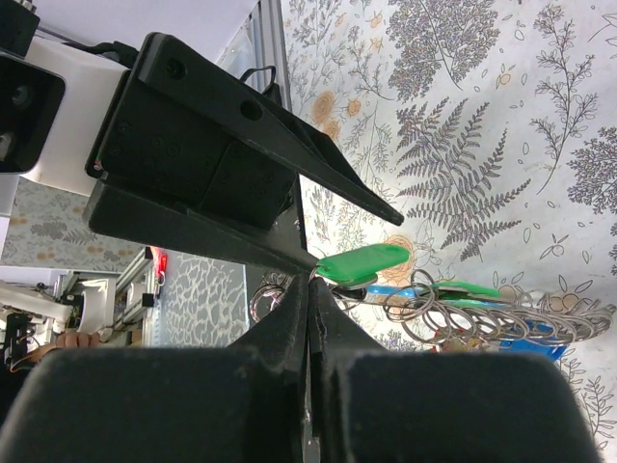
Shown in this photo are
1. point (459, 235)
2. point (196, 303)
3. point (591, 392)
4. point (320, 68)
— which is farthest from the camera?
point (196, 303)

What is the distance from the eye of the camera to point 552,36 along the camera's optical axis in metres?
0.253

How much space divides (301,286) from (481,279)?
186mm

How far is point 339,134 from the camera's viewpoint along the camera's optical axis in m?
0.413

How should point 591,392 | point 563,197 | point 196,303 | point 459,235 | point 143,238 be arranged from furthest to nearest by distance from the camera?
point 196,303 → point 459,235 → point 563,197 → point 591,392 → point 143,238

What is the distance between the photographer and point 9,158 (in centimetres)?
14.0

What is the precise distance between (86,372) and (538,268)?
0.858 ft

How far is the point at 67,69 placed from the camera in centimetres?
14.3

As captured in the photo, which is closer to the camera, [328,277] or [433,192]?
[328,277]

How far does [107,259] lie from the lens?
2052 mm

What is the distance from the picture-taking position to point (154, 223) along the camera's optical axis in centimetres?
15.9

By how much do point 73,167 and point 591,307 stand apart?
0.273 metres

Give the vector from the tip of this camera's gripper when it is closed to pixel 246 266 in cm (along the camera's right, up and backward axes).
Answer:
(-8.9, -2.4, -36.9)

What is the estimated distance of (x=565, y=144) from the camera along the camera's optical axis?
236mm

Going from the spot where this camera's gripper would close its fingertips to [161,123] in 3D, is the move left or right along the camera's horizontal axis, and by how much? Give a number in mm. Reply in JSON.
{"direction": "left", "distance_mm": 62}

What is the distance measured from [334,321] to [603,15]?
27.2 centimetres

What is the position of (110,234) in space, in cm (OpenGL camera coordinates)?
(-8.3, 0.0, -15.4)

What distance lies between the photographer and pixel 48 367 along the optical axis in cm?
3.4

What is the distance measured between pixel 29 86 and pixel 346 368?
0.158m

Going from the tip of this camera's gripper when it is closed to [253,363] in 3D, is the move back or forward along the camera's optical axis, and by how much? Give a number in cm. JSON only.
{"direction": "back", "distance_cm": 11.2}

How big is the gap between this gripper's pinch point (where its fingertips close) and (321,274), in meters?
0.014

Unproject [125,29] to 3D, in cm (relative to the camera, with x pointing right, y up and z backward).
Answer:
(-33.3, 37.0, -66.8)

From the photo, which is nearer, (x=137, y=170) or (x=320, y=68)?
(x=137, y=170)

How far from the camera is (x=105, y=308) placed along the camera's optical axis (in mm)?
981

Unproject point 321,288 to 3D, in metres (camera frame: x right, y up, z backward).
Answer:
(0.003, -0.017, -0.124)

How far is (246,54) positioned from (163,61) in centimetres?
56.1
